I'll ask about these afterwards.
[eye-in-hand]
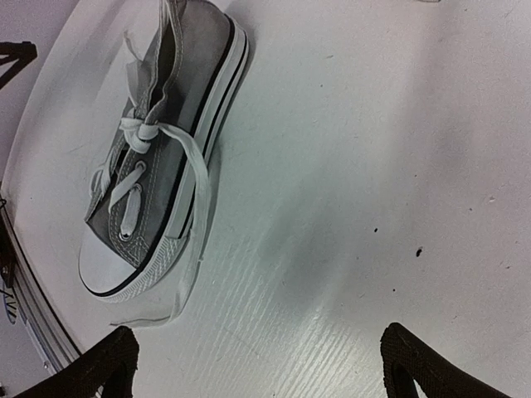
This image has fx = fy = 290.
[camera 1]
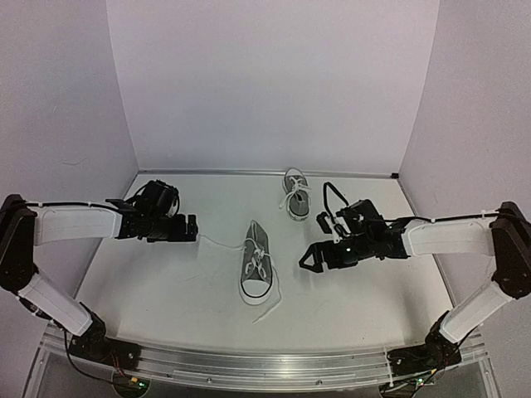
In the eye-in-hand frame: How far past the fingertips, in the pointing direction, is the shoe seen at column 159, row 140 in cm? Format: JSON {"estimate_cm": 11.6}
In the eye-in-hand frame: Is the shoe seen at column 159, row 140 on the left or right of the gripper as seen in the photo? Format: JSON {"estimate": "left"}
